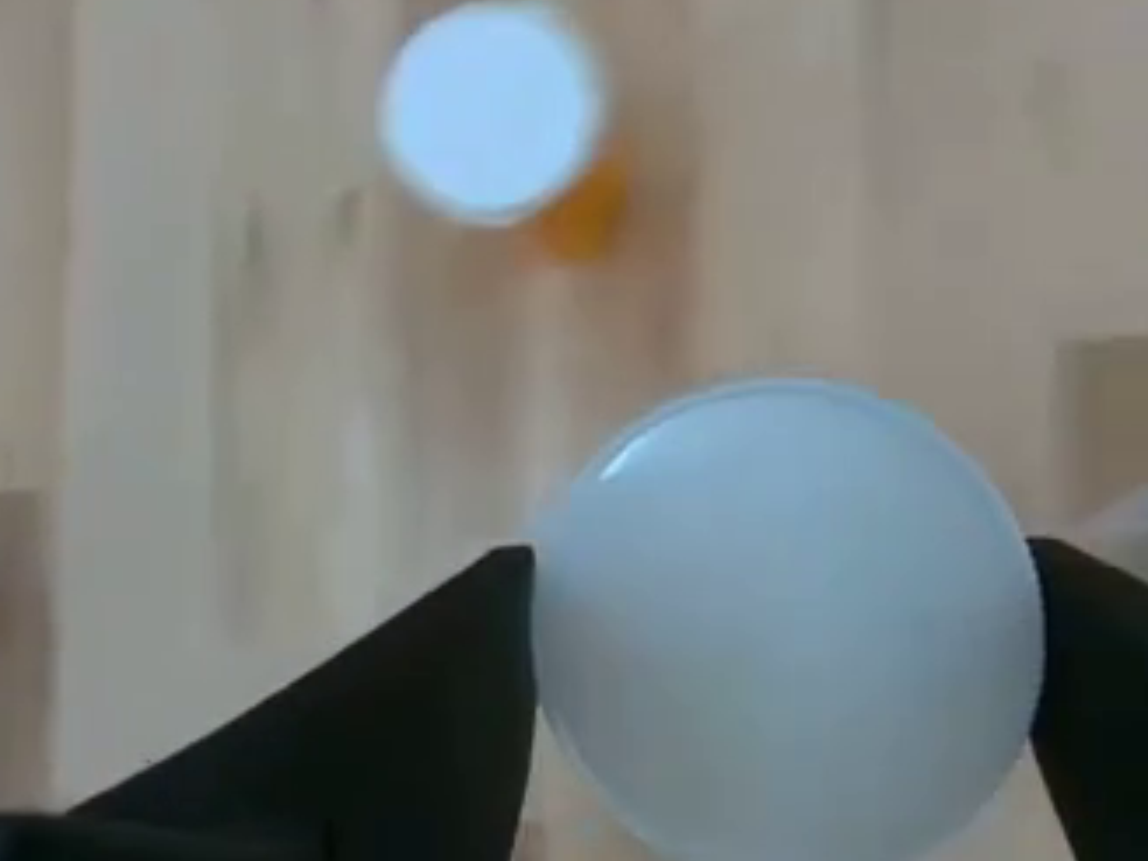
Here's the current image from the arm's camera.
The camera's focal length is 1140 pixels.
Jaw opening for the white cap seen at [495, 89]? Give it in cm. 4.6
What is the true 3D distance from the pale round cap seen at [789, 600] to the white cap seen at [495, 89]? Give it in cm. 16.5
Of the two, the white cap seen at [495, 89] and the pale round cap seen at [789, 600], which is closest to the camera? pale round cap
